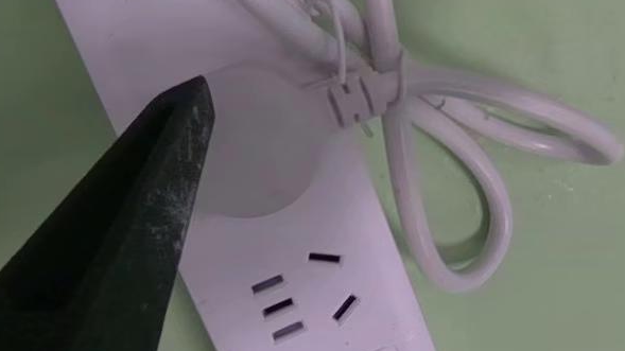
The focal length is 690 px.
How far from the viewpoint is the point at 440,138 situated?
0.587 ft

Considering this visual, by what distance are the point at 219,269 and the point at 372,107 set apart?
51 millimetres

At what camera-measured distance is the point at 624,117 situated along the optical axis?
7.79 inches

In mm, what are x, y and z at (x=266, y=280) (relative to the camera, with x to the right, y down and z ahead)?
(-10, 24, 162)

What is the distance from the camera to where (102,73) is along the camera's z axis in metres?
0.149

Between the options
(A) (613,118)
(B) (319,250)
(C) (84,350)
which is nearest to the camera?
(C) (84,350)

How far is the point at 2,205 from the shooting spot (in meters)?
0.183

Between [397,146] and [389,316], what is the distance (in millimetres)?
42

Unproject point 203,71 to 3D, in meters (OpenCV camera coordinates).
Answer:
(-0.023, -0.022, 0.150)

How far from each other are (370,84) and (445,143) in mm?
46

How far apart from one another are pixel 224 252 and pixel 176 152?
0.056 metres

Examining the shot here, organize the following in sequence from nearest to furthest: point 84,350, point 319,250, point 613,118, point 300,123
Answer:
point 84,350 < point 300,123 < point 319,250 < point 613,118

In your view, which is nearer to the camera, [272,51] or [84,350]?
[84,350]

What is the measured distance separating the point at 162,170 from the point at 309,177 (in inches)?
1.85

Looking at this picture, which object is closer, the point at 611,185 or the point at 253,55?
the point at 253,55

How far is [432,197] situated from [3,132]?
0.112 metres

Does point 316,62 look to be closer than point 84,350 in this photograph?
No

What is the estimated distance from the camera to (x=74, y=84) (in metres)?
0.178

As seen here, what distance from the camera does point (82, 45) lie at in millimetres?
148

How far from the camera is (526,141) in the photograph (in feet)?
0.620

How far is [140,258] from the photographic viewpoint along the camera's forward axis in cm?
9.5

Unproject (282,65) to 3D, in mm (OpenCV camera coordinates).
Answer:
(-6, -23, 145)

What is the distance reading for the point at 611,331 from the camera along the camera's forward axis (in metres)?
0.213
